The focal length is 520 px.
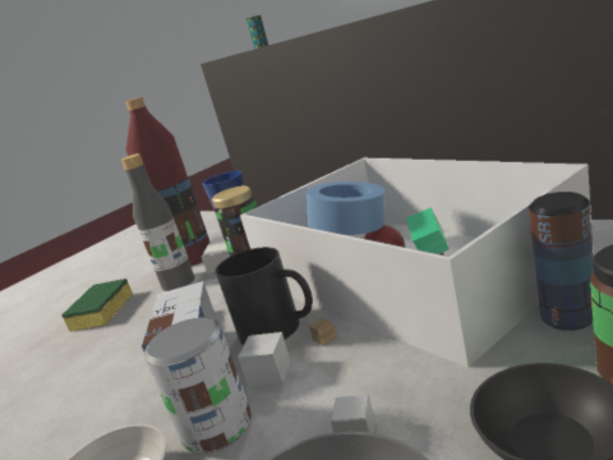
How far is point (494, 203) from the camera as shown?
2.384 ft

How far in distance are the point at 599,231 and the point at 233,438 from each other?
21.49 inches

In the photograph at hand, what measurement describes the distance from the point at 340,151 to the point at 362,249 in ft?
2.62

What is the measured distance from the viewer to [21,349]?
2.702 ft

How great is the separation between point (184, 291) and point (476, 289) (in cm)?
35.9

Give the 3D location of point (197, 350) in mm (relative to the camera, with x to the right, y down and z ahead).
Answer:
(-97, 107, 462)

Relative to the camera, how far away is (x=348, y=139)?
1.31m

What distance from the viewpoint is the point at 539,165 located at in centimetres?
65.1

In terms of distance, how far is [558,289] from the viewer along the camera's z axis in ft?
1.68

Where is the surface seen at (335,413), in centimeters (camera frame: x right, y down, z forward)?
(2.5, 16.1, 45.6)

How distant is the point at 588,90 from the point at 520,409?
0.72m

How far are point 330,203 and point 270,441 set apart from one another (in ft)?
1.06

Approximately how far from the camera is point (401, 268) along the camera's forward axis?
533 mm

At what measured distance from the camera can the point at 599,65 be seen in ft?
2.98

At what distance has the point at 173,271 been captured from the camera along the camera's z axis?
2.879 feet

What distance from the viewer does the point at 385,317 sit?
591 mm

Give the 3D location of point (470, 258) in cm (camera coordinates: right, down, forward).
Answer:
(15.6, 2.7, 49.3)
